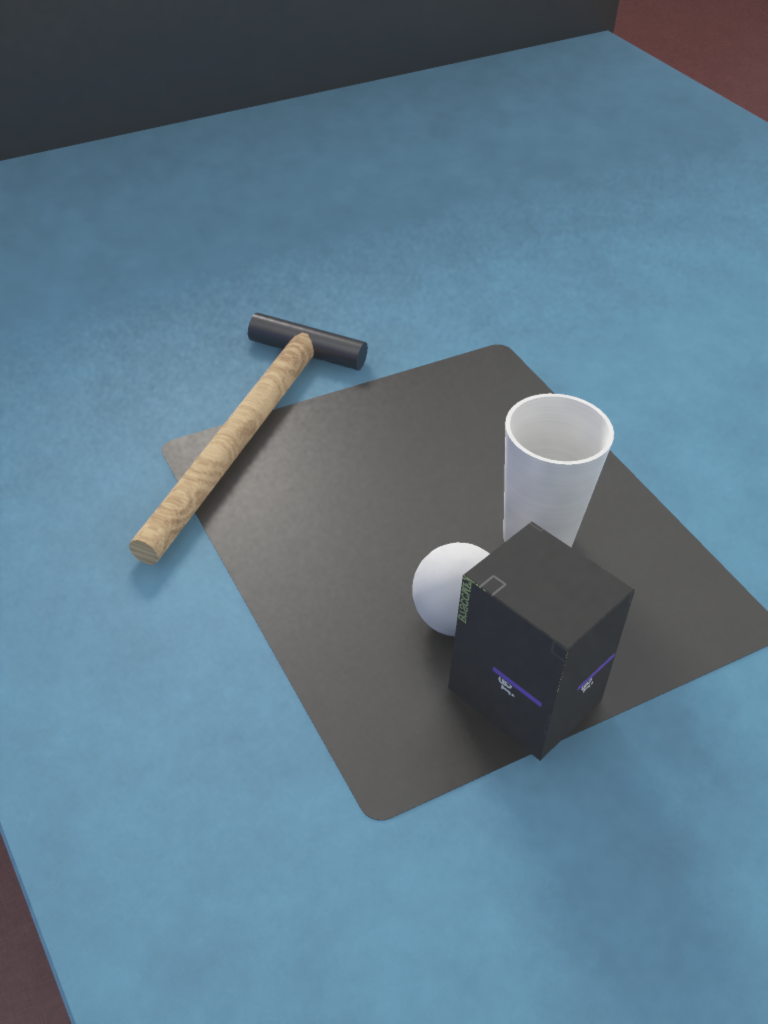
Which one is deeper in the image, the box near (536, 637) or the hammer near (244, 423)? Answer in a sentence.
That's the hammer.
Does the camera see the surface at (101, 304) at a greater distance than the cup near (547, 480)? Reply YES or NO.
YES
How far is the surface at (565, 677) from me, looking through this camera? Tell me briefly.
Looks like 661 millimetres.
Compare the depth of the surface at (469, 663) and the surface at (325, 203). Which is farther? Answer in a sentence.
My answer is the surface at (325, 203).
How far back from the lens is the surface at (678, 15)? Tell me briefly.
Maybe 3914 millimetres.
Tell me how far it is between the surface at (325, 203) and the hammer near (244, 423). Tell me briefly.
Around 411 millimetres, point to point.
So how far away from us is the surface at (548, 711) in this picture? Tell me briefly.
About 682 millimetres.
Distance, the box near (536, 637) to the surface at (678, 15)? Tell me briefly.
Close to 3872 millimetres.
